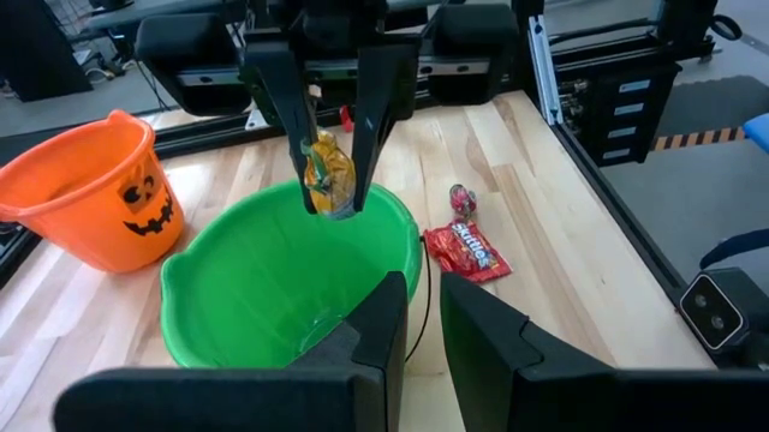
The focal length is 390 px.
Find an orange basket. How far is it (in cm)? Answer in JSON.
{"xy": [87, 192], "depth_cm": 35.5}
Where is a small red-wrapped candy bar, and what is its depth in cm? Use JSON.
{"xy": [460, 247], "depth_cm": 38.3}
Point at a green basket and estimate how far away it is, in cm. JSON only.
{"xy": [279, 269], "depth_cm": 33.3}
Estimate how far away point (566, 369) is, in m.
0.057
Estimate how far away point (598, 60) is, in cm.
59.1
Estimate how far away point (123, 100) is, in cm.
315.8
